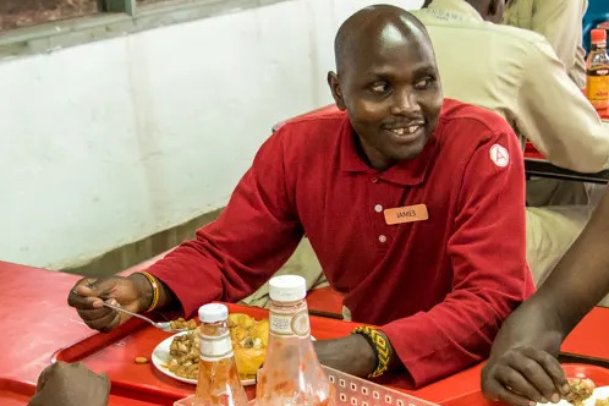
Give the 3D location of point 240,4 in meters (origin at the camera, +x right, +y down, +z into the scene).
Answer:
(-0.29, -0.90, 5.32)

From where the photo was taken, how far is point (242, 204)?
8.55 feet

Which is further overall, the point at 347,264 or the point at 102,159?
the point at 102,159

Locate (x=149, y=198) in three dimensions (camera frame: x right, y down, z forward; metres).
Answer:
(-0.66, -0.02, 4.96)

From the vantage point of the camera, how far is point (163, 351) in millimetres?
2146

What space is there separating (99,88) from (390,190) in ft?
8.20

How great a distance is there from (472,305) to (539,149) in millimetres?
1556

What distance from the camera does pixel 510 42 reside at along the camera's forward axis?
3448 mm

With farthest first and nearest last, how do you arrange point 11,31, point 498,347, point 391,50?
1. point 11,31
2. point 391,50
3. point 498,347

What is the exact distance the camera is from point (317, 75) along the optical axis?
5.90m

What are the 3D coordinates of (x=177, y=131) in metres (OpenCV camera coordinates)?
(-0.55, -0.31, 5.07)

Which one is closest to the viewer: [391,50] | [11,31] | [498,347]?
[498,347]

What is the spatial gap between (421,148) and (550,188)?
196cm

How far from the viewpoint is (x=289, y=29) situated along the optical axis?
5.64m

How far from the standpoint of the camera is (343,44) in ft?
8.18

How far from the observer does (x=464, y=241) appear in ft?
7.50

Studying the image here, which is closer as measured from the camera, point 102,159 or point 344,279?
point 344,279

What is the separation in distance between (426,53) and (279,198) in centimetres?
47

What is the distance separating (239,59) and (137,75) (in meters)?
0.65

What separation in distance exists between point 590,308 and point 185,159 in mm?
3141

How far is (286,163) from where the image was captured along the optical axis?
8.42 feet

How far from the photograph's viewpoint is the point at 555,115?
3490 millimetres
